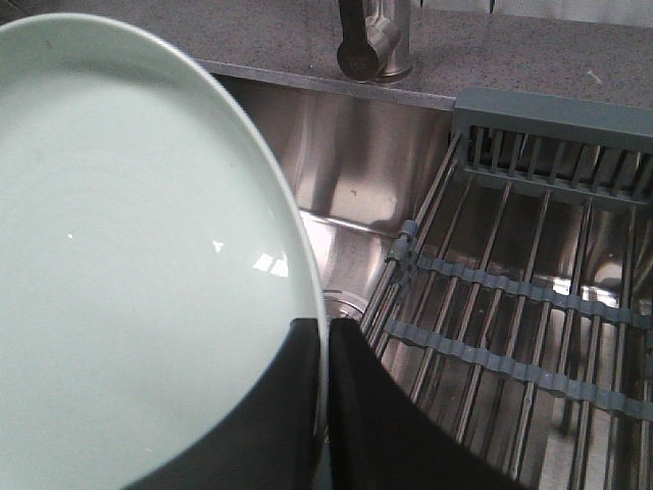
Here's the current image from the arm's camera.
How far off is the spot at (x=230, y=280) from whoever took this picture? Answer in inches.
6.0 inches.
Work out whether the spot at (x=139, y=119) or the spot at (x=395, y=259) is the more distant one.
The spot at (x=395, y=259).
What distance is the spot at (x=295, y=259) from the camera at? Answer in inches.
5.8 inches.
